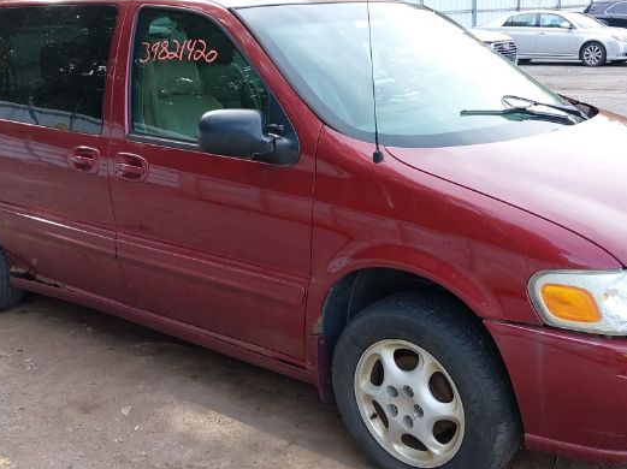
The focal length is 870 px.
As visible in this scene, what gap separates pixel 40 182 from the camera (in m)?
4.49

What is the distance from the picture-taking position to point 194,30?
3.80 m

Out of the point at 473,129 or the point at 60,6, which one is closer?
the point at 473,129

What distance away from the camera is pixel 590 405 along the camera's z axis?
2.72 m

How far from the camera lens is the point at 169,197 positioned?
12.6 ft

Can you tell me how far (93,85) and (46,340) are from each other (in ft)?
5.06

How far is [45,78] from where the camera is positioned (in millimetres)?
4450

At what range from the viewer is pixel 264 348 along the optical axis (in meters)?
3.69

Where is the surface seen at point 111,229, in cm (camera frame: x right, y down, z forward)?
(-95, -3, 417)

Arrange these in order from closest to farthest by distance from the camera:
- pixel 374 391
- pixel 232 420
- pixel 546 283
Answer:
pixel 546 283
pixel 374 391
pixel 232 420

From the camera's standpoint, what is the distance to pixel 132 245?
408cm

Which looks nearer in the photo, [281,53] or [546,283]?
[546,283]

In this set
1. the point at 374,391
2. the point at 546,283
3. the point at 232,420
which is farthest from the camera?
the point at 232,420

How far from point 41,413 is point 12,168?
135 cm

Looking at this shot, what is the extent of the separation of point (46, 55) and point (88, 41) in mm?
360

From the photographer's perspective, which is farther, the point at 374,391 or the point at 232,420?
the point at 232,420

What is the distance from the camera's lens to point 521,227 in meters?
2.80

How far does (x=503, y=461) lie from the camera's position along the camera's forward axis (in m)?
3.02

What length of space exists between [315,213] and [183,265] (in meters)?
0.84

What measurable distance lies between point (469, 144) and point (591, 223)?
26.4 inches

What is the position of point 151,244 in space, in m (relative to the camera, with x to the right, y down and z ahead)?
(-0.73, 0.05, 3.99)

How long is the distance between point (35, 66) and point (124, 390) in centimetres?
172

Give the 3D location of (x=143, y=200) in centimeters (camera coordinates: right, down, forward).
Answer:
(-76, -15, 395)
